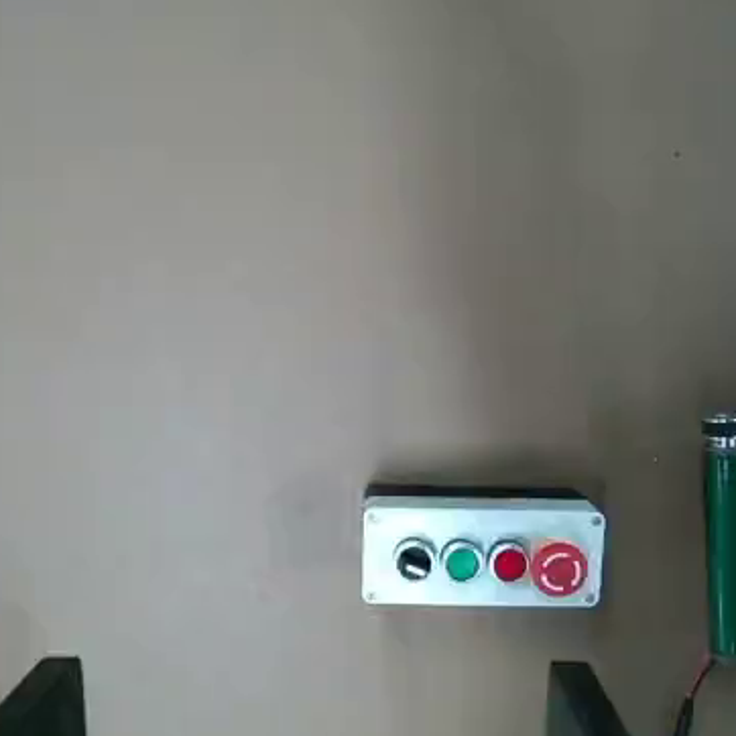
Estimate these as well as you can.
**Question:** Looking at the gripper camera image, is the red button located at (560, 564) wider than 2 in?
**Answer:** no

**Question:** Toward which side of the image, left or right, must the red button located at (560, 564) move to be horizontally centred?
**Answer:** left

